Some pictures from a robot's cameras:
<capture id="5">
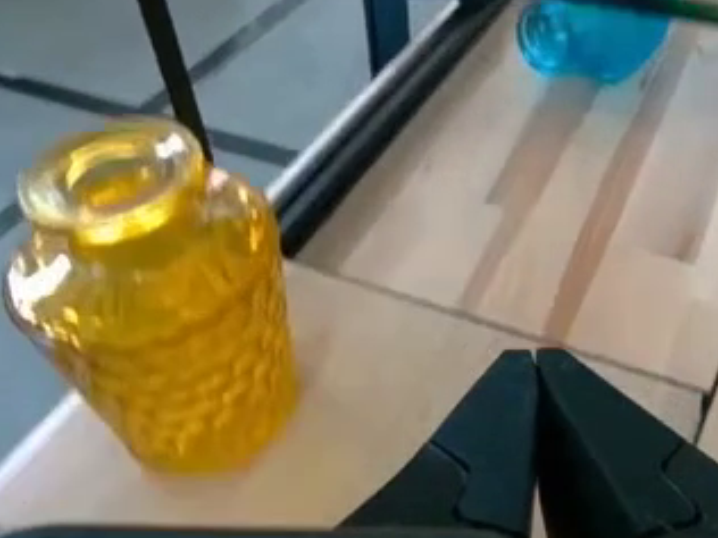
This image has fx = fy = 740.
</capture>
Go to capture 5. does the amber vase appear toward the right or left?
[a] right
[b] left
[b]
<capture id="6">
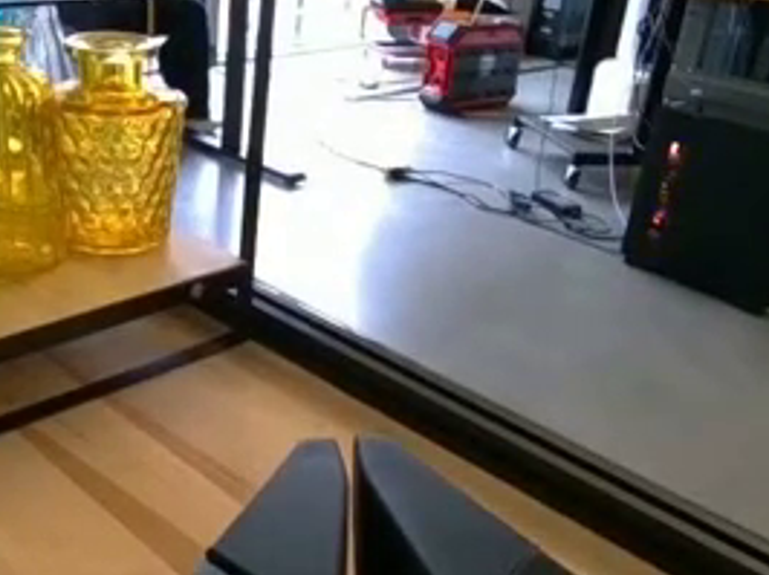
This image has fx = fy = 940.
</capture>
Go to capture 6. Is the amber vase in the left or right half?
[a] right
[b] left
[b]
